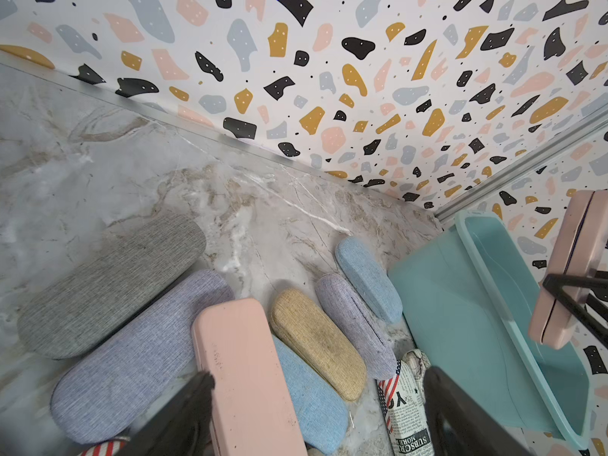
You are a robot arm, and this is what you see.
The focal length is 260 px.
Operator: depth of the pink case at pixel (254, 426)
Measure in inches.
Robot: Depth: 8.5 inches.
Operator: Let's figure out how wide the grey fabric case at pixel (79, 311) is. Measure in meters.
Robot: About 0.057 meters.
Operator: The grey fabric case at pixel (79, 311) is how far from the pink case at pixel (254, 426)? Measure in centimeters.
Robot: Straight line: 16.7 centimeters.
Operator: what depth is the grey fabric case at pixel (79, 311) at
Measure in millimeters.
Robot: 204 millimeters from the camera.
